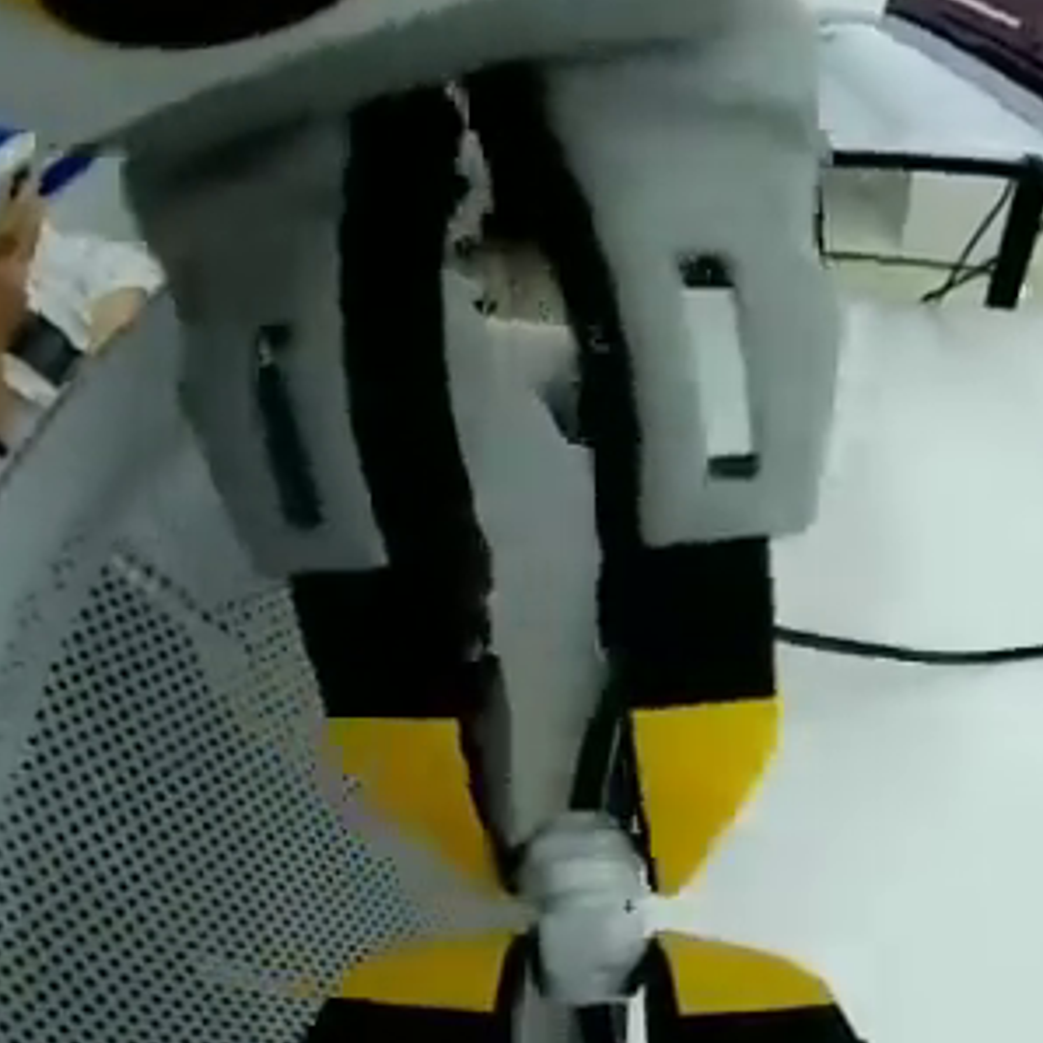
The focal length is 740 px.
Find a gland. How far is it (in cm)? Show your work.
Pixel: (589, 901)
Endpoints: (532, 925), (650, 890)
Span in the image = sqrt((650 - 532)**2 + (925 - 890)**2) = 123 px
Actual span ~ 1.8 cm
Distance from the camera = focal length * actual span / span in the image = 740 * 1.8 / 123 = 10.8 cm
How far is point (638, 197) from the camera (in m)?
0.06
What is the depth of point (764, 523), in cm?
8.0
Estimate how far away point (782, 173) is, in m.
0.06
